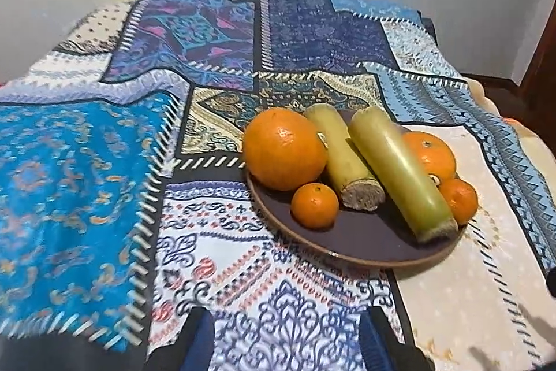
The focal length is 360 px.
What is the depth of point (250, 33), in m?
0.481
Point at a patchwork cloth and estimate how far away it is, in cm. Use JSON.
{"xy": [56, 211], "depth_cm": 22.6}
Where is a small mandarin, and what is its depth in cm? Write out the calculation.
Position in the image: (315, 206)
Opposite edges: (292, 196), (337, 215)
Size in pixels = sqrt((337 - 292)^2 + (215 - 196)^2) = 49 px
Actual size: about 3.5 cm
Distance = focal length * actual size / size in pixels = 360 * 3.5 / 49 = 25.7 cm
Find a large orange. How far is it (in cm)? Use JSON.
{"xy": [284, 149], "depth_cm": 24.8}
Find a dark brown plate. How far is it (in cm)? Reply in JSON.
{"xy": [368, 245], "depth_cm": 25.7}
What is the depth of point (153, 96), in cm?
32.5
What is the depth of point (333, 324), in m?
0.220
